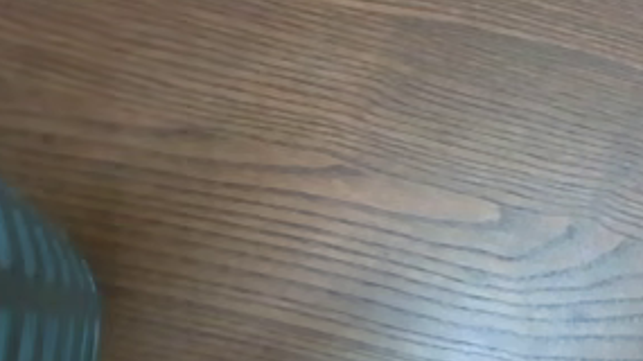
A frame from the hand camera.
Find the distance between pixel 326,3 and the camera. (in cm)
The depth is 38.6 cm.

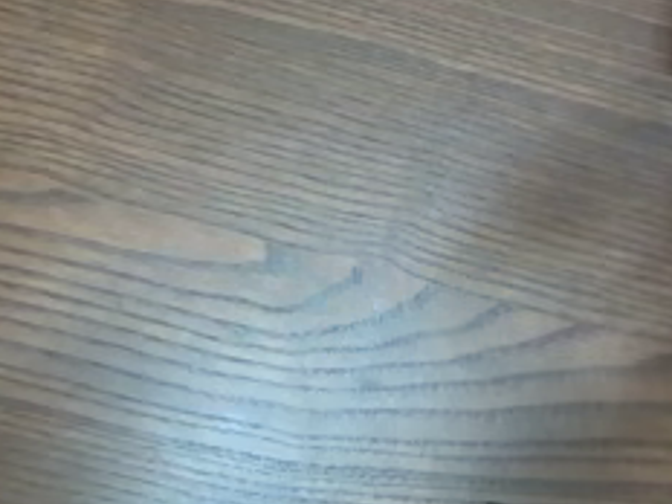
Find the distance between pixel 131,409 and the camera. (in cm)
The depth is 34.6 cm.

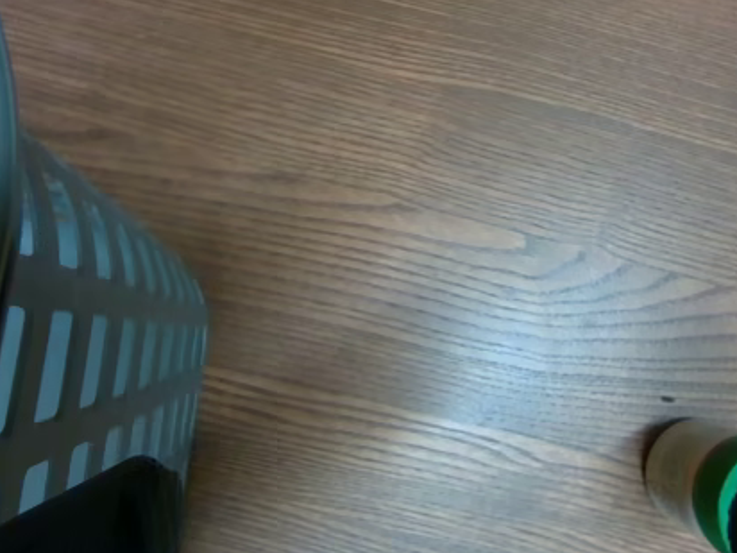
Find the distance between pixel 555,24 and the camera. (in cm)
The depth is 37.3 cm.

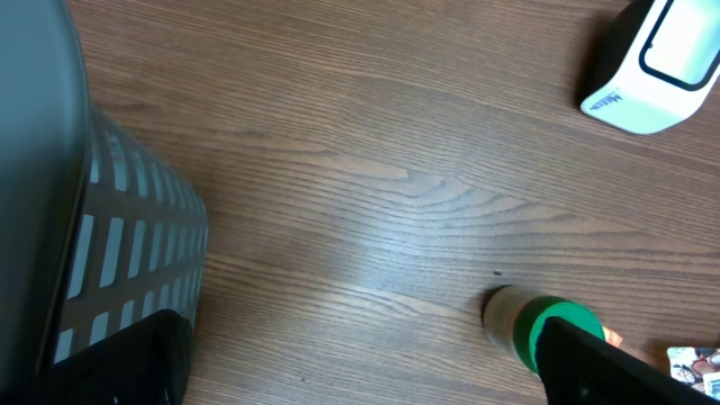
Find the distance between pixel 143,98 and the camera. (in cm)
The depth is 34.6 cm.

